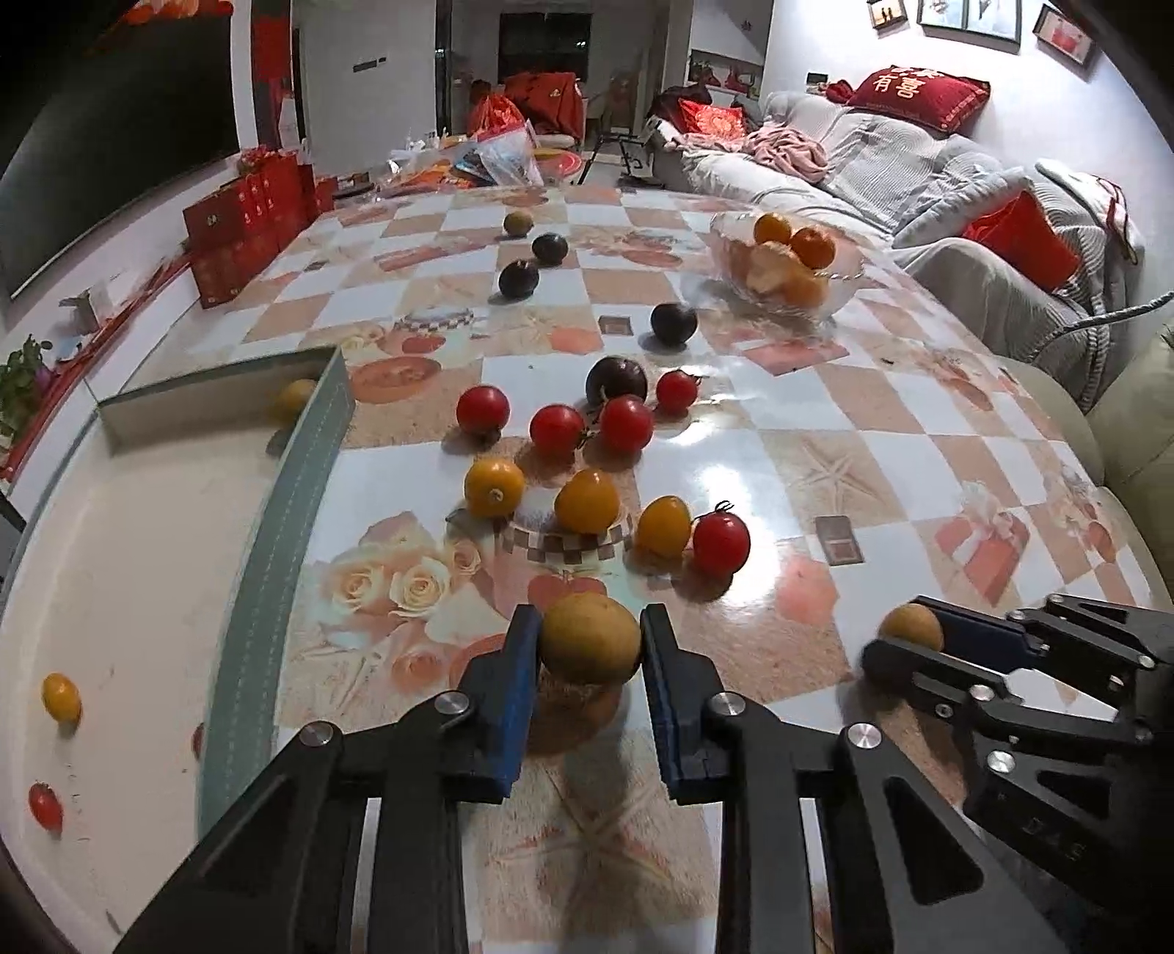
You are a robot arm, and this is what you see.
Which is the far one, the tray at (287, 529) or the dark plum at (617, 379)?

dark plum

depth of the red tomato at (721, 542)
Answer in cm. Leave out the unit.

14.5

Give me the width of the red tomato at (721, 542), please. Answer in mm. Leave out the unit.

21

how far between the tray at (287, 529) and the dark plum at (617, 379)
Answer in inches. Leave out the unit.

5.6

